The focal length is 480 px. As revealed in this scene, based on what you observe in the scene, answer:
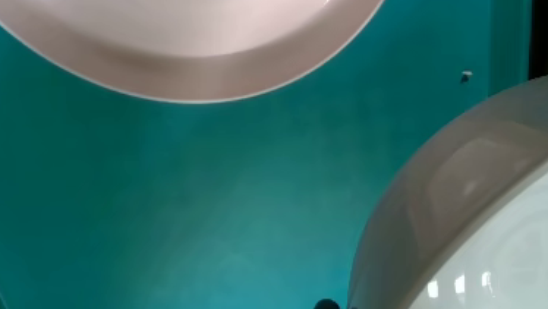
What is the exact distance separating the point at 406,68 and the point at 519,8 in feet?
0.21

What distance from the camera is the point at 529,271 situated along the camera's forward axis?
4.26 inches

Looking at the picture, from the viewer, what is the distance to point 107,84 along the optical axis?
20.6cm

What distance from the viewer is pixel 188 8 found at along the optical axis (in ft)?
0.70

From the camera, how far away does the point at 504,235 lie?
0.343ft

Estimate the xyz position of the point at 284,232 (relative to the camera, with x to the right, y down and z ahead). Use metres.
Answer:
(0.007, 0.044, 0.270)

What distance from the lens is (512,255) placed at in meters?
0.11

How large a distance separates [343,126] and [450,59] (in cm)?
6.7

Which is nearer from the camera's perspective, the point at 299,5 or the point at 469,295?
the point at 469,295

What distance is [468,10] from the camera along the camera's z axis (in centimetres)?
23.4

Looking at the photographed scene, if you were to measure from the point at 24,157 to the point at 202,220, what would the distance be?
8.7 cm

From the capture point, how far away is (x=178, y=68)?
0.718 ft

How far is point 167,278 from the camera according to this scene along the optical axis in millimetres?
272

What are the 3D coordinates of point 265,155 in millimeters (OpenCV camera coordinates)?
(-3, 1, 251)

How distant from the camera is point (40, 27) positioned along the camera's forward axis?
7.95 inches

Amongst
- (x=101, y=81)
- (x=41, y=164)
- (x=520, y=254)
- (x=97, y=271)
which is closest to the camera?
(x=520, y=254)

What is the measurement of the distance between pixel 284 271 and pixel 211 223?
0.175 ft

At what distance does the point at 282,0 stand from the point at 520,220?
0.496ft

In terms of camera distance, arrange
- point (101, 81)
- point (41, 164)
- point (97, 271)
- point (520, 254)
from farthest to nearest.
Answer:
1. point (97, 271)
2. point (41, 164)
3. point (101, 81)
4. point (520, 254)

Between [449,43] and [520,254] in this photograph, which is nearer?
[520,254]

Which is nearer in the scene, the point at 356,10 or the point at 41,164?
the point at 356,10

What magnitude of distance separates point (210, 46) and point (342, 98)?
2.77 inches

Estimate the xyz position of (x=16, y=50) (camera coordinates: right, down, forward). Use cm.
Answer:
(-10.7, -4.4, 21.9)
